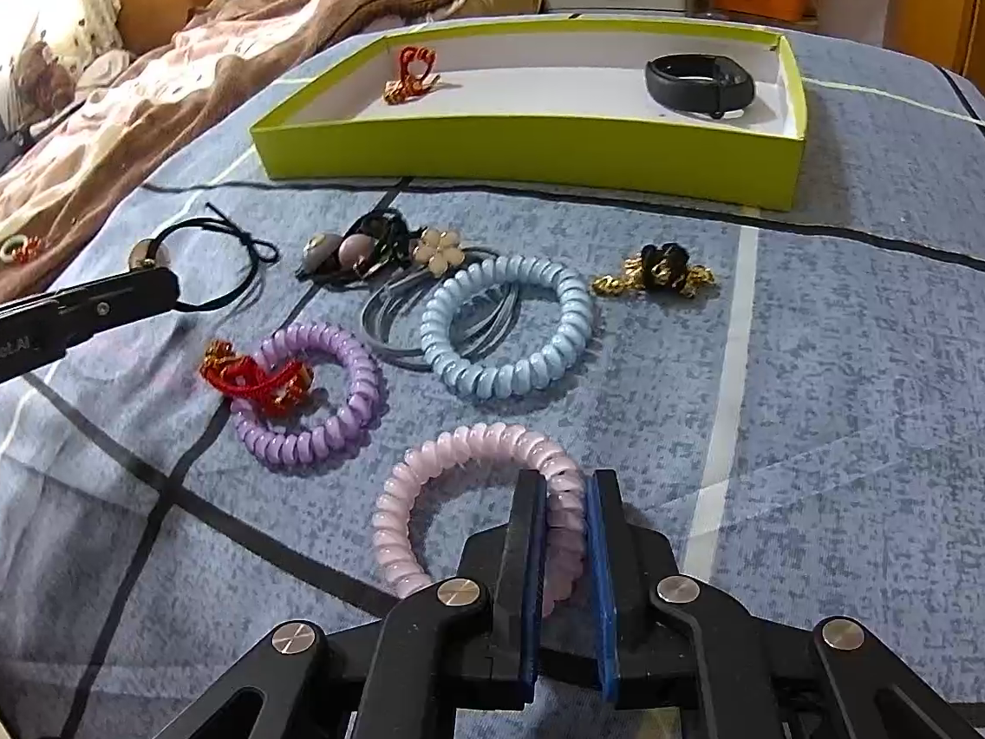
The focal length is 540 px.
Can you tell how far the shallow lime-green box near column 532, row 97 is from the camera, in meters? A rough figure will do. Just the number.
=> 0.28
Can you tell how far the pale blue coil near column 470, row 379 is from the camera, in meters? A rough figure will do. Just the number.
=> 0.15
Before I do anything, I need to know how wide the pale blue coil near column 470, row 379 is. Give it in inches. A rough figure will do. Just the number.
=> 2
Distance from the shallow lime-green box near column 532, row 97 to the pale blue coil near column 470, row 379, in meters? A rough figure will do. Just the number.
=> 0.20
